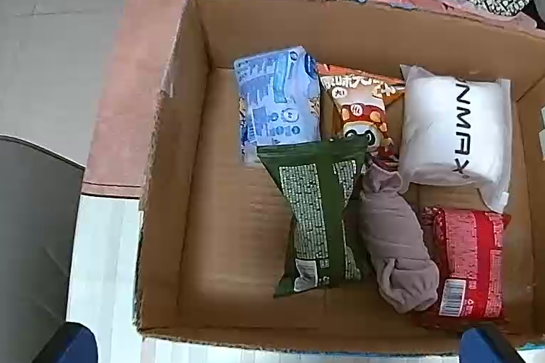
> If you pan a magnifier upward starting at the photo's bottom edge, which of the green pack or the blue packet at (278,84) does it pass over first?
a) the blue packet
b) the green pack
b)
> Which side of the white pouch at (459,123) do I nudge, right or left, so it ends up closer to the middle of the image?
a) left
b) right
b)
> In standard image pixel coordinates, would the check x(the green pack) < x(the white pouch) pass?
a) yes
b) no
a)
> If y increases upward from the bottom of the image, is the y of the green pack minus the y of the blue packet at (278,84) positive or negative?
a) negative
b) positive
a)
